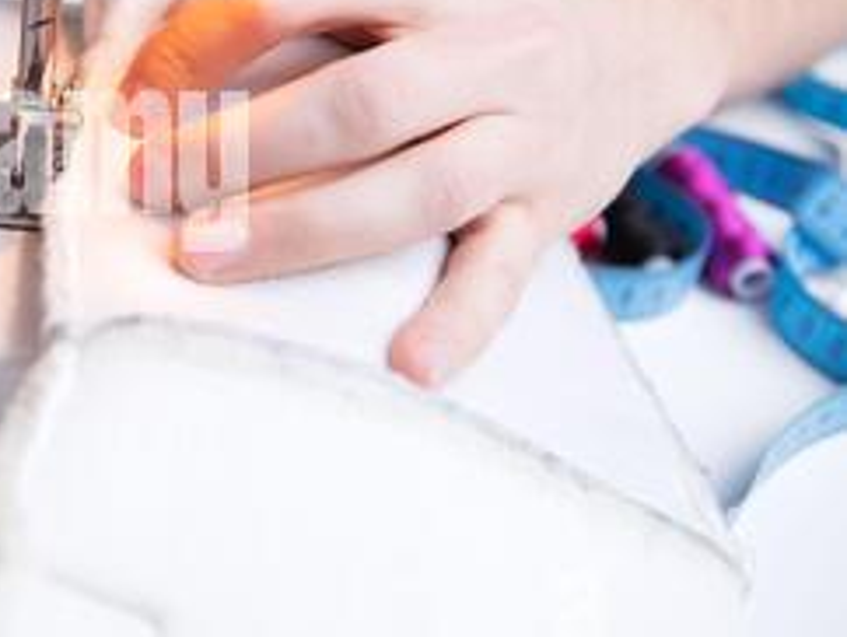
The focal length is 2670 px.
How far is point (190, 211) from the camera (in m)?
0.603
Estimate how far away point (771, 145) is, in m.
0.776
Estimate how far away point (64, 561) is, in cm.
50.4
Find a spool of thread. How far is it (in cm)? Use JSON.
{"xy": [726, 229], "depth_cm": 72.3}
